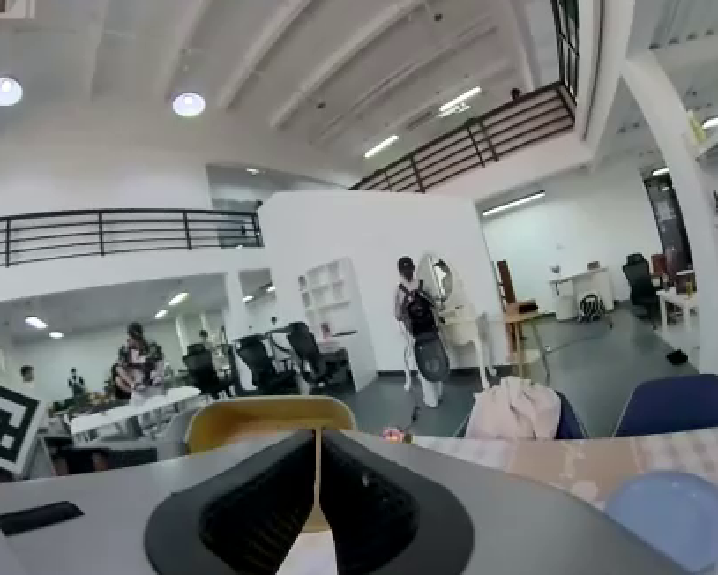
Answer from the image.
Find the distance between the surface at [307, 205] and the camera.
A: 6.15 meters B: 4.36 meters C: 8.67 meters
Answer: B
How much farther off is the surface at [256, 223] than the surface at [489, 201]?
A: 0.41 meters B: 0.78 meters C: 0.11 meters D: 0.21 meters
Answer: B
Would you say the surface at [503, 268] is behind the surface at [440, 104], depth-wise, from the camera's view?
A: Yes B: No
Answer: B
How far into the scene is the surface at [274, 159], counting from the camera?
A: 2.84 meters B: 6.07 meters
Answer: B
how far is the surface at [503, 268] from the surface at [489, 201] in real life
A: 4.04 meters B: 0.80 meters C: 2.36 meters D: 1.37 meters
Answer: D
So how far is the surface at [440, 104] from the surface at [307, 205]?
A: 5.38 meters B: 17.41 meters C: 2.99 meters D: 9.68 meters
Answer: A
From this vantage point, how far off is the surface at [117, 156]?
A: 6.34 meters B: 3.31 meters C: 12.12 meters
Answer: B
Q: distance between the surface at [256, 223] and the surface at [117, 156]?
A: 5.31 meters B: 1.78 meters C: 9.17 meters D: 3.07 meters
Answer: D
